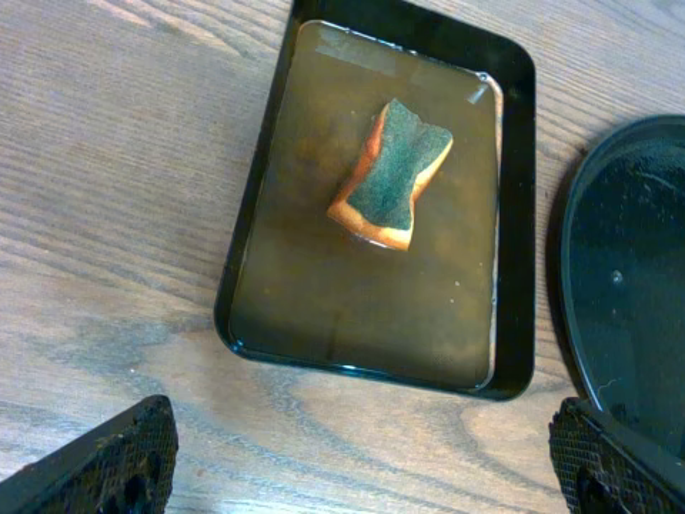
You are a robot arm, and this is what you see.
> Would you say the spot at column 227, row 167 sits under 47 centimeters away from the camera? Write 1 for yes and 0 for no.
1
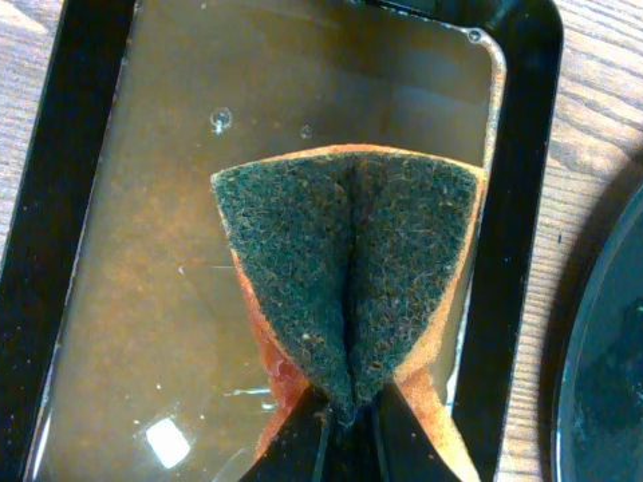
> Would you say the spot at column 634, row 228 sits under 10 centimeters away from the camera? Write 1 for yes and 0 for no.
0
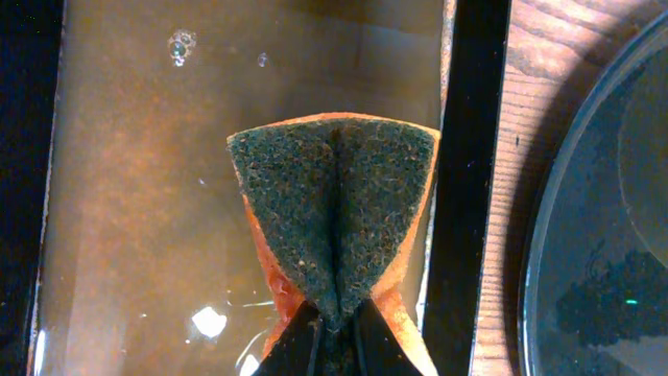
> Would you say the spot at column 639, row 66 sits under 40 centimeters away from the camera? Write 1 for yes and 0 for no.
1
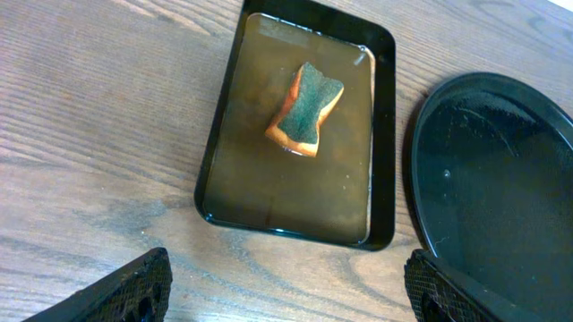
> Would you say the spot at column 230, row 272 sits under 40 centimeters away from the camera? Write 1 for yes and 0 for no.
1
